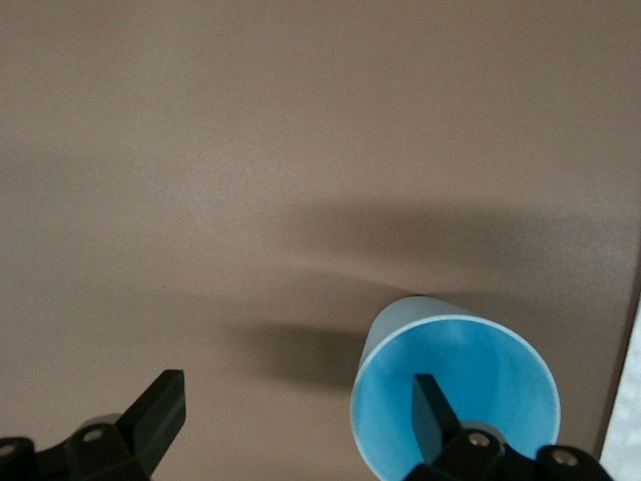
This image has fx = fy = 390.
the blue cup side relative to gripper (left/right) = right
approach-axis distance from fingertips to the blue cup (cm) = 2.7
